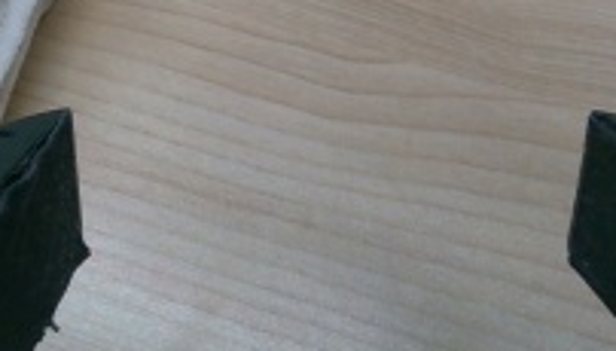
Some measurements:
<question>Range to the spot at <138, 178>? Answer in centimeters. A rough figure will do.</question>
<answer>about 15 centimeters</answer>
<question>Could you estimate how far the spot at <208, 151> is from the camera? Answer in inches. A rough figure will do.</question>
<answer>about 6 inches</answer>
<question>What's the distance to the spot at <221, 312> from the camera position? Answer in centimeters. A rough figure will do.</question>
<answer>about 14 centimeters</answer>
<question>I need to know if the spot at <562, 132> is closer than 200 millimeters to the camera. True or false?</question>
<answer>true</answer>
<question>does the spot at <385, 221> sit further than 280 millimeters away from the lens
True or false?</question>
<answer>false</answer>
